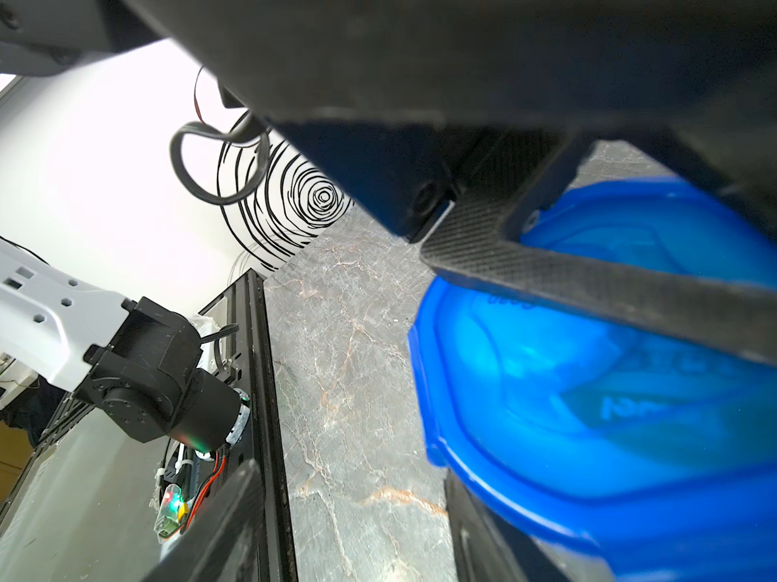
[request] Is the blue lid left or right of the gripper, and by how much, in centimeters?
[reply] Right by 5.3 cm.
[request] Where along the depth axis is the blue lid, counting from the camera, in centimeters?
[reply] 5.9 cm.
